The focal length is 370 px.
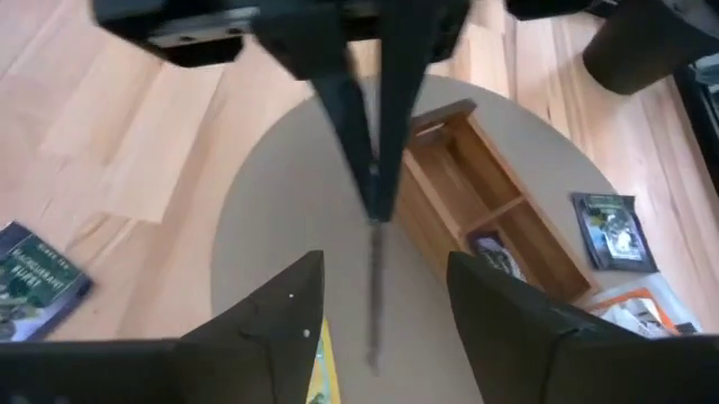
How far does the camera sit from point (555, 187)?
34.0 centimetres

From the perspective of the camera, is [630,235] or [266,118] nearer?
[266,118]

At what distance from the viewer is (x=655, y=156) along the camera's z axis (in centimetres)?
39.7

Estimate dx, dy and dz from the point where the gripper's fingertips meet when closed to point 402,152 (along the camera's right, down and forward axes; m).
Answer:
(0.006, -0.037, 0.018)

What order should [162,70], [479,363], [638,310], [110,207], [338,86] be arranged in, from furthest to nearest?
1. [162,70]
2. [110,207]
3. [638,310]
4. [338,86]
5. [479,363]

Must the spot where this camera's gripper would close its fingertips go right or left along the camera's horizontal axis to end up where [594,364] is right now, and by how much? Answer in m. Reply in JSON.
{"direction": "right", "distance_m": 0.024}

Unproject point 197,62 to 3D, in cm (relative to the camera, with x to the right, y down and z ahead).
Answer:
(-7.4, -6.6, 16.8)

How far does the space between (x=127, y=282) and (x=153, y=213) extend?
47 mm

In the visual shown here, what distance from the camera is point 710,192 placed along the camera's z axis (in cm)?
39.3

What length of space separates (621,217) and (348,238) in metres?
0.265

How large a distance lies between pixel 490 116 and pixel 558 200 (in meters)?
0.103

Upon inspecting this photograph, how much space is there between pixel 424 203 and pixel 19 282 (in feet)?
0.807

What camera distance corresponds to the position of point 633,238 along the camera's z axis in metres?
0.332

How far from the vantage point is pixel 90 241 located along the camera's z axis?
229mm

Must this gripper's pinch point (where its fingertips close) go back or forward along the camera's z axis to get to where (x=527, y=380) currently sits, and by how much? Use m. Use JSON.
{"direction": "back", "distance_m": 0.040}

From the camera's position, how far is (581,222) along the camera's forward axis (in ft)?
1.075

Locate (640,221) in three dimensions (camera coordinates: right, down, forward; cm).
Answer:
(27.6, 1.7, 35.1)

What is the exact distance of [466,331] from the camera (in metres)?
0.095

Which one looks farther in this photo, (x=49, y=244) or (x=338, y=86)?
(x=49, y=244)

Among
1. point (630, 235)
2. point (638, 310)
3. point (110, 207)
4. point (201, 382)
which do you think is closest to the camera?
point (201, 382)

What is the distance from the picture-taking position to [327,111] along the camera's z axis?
0.413 feet

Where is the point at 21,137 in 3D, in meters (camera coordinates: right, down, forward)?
(-0.227, -0.046, 0.246)

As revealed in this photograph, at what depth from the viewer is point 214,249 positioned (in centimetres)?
24.4

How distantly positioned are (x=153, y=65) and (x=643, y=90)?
54.0cm

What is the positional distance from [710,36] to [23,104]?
581 mm

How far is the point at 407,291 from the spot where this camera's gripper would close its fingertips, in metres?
0.163

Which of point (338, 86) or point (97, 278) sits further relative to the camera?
point (97, 278)
